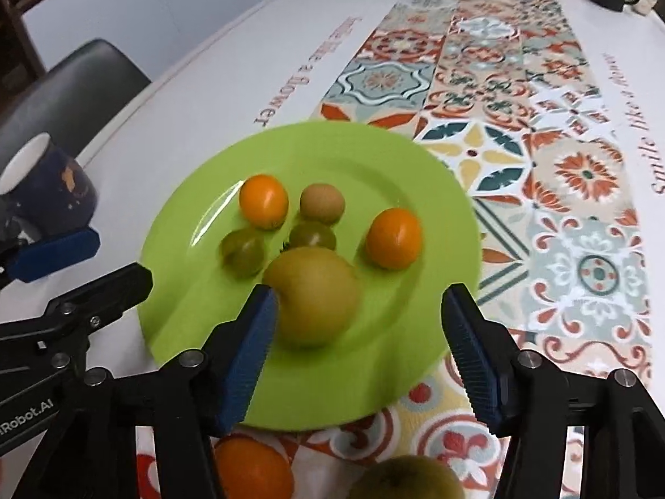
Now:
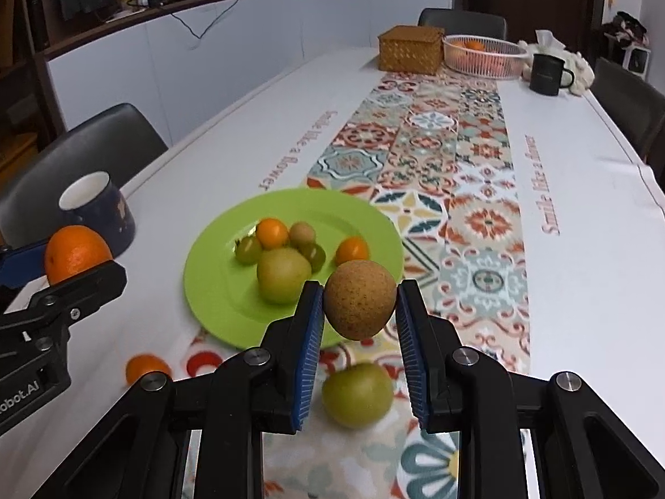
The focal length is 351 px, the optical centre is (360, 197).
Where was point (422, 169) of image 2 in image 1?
[484, 89]
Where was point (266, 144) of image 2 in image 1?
[268, 64]
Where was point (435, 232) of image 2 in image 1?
[518, 189]
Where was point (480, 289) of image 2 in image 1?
[588, 290]
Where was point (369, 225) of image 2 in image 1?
[419, 185]
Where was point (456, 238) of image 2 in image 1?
[548, 200]
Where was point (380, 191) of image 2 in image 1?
[430, 121]
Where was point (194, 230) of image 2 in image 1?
[165, 194]
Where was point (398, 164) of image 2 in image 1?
[450, 82]
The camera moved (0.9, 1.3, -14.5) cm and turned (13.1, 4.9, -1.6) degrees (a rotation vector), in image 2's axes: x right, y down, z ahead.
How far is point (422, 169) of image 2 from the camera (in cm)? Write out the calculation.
Match in image 1: (484, 89)
Lens distortion: too large to triangulate
Depth ≈ 49.5 cm
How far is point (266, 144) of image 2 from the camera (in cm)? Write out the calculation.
Match in image 1: (268, 64)
Lens distortion: too large to triangulate
Depth ≈ 57.4 cm
